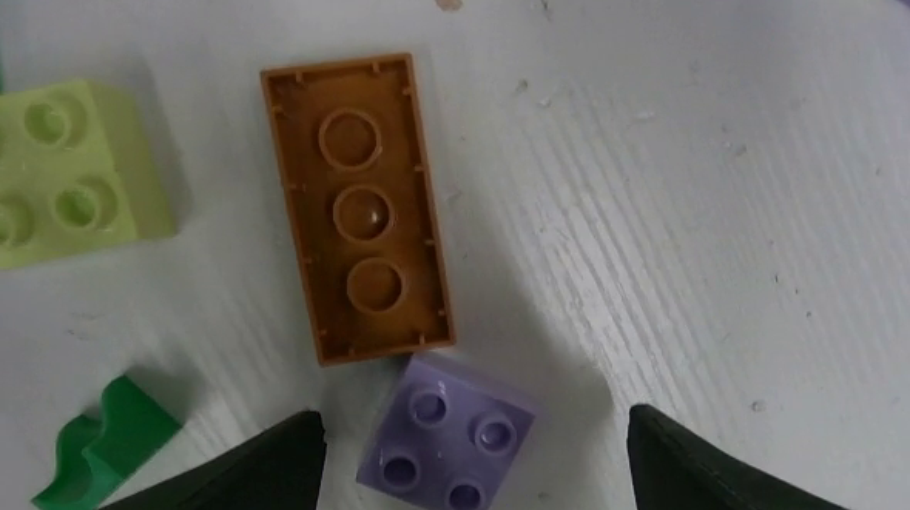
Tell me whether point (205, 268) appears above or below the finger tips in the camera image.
In the camera image, point (205, 268) is above the finger tips.

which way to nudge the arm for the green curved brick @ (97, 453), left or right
Left, no doubt.

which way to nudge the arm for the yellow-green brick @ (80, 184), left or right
Left, no doubt.

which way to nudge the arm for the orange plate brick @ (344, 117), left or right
Left, no doubt.

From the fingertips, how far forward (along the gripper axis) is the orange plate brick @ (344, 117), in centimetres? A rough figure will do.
Something like 4 cm.

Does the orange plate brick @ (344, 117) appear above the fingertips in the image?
Yes.

